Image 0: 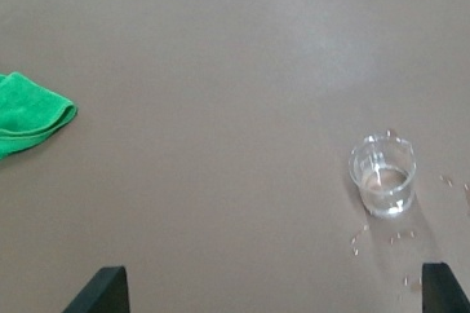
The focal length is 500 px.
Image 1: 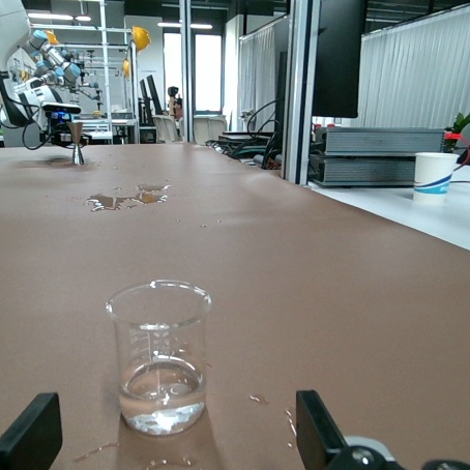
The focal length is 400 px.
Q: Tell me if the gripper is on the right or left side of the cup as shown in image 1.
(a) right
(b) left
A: a
